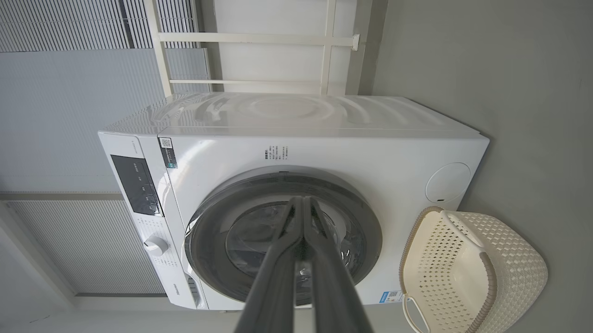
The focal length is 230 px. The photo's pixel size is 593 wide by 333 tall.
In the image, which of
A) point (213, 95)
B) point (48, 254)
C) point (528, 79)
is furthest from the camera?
point (48, 254)

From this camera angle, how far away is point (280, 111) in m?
0.553

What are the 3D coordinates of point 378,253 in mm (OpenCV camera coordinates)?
(194, 205, 536)

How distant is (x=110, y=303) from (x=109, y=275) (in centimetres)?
28.4

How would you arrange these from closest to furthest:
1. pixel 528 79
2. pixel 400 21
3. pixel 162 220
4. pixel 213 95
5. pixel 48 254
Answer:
pixel 528 79, pixel 162 220, pixel 213 95, pixel 400 21, pixel 48 254

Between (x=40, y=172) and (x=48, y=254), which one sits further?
(x=48, y=254)

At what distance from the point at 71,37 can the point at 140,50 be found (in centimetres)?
29.0

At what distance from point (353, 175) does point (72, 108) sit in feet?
4.463

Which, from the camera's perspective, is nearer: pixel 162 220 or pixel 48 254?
pixel 162 220

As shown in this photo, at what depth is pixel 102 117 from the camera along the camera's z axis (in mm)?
1080

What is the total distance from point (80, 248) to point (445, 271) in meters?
2.020

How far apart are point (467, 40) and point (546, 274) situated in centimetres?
50.5

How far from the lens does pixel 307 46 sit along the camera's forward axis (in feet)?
3.425

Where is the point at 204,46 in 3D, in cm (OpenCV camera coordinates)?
(-41.3, -54.3, 101.0)

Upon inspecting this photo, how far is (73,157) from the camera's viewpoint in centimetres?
116.7

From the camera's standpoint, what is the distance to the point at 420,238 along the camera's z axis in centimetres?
54.6

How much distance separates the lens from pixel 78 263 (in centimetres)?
151.0

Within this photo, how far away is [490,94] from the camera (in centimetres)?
46.7

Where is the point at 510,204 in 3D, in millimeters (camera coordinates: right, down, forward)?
(409, 73, 421)

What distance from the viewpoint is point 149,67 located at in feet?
3.265

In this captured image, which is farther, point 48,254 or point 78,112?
point 48,254

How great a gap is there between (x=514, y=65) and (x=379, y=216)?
0.397m

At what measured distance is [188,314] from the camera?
64.89 inches
